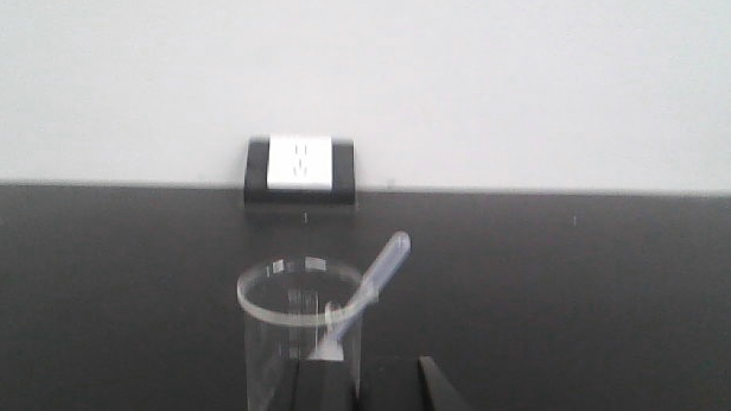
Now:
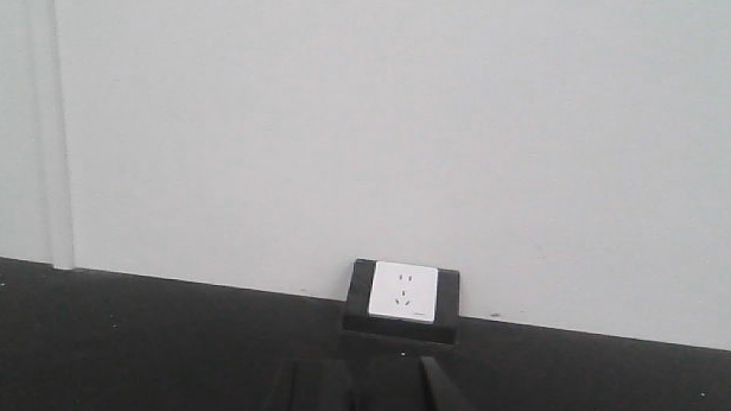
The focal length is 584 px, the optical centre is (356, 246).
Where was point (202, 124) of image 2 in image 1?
[67, 2]
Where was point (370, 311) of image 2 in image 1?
[269, 185]
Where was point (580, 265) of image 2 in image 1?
[463, 122]
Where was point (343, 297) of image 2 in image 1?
[241, 176]
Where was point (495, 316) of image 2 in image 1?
[390, 180]
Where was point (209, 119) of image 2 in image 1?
out of view
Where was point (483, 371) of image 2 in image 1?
[381, 220]
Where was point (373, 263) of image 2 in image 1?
[267, 138]
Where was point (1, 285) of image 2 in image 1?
out of view
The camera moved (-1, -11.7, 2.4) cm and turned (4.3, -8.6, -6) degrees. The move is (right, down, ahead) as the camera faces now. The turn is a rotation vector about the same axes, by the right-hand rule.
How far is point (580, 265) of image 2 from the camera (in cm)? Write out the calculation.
In image 1: (463, 122)
Lens distortion: small
Without the rotation = (463, 122) rotated by (-4.3, 8.6, 6) degrees = (565, 180)
Parallax in y = 180 − 265 = -85 px
Pixels from centre = 180 − 246 = -66 px
Depth = (focal length × move down − pixels from centre × move ahead) ÷ parallax = (584 × (-11.7) − (-66) × 2.4) ÷ (-85) = (-6832.8 − (-158.4)) ÷ (-85) = -6674.4 ÷ (-85) = 78.5 cm
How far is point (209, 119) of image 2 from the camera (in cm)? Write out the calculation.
In image 1: out of view, so can't triangulate
Depth ≈ 79.2 cm
